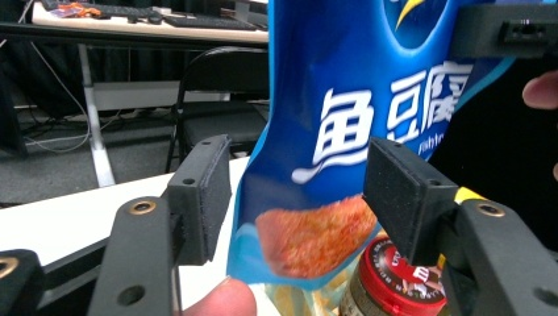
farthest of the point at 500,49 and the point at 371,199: point at 500,49
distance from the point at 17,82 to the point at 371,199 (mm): 2104
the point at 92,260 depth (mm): 65
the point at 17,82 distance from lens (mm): 1553
